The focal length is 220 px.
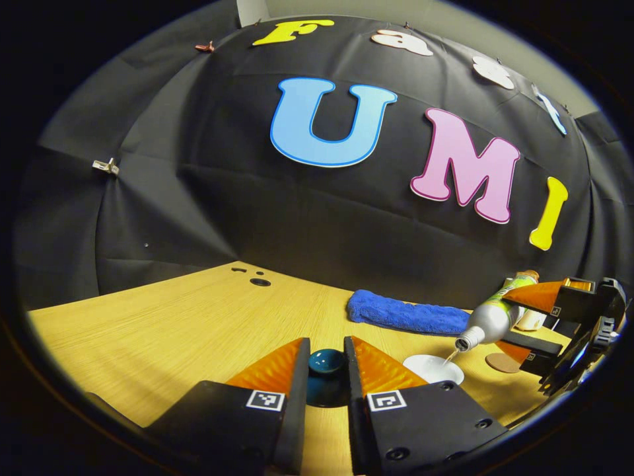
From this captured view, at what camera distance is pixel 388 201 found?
1.667 feet

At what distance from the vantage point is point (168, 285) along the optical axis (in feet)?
1.046

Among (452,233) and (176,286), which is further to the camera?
(452,233)

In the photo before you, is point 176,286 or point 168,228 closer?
point 176,286

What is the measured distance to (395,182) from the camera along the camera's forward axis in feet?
1.621

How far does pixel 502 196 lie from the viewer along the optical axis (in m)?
0.430

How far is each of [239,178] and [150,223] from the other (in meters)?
0.310

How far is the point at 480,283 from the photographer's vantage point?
0.509m

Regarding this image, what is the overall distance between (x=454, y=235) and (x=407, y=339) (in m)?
0.359

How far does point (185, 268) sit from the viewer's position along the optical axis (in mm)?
553

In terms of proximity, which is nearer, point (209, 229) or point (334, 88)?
point (334, 88)

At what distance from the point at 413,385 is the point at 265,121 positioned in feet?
2.087

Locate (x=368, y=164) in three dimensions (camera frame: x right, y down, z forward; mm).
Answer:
(131, -213, 494)

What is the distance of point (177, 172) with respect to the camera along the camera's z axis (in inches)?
19.62

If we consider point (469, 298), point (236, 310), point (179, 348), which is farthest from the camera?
point (469, 298)

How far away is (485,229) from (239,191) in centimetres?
72.9

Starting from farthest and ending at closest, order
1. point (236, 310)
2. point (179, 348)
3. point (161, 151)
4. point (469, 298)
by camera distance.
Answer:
point (469, 298) → point (161, 151) → point (236, 310) → point (179, 348)

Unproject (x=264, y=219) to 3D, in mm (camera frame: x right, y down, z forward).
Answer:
(-147, -57, 568)

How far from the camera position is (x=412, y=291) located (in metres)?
0.550

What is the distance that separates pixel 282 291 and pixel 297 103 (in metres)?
0.564

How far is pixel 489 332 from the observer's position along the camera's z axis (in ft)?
0.501

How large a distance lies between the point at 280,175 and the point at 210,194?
22.0 cm

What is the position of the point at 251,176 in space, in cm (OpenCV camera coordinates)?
(-18.0, -19.2, 53.3)
